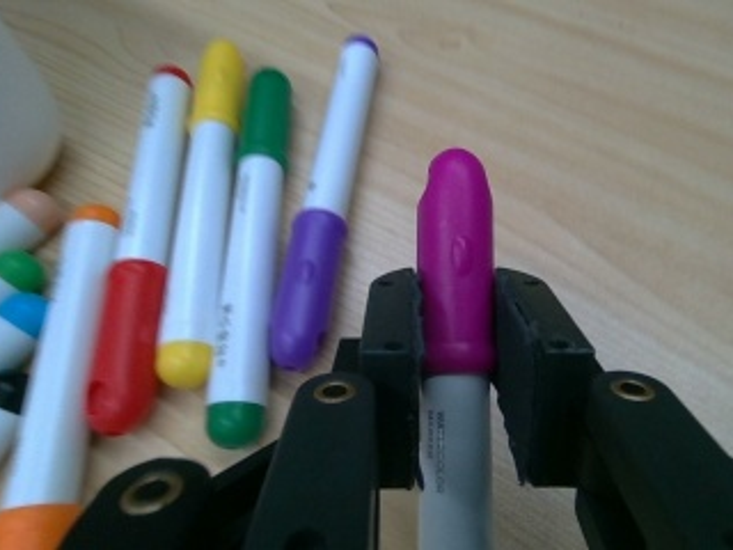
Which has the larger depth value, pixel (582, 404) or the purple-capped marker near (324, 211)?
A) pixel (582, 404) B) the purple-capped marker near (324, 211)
B
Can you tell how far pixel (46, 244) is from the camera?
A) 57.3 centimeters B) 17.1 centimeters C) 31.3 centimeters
B
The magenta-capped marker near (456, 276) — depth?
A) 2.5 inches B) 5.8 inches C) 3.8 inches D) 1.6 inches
C
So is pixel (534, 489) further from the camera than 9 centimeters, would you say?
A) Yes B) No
A
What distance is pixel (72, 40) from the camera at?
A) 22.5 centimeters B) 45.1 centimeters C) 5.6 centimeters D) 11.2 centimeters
A
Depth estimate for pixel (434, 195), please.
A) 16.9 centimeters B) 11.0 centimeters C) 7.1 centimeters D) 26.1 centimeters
B
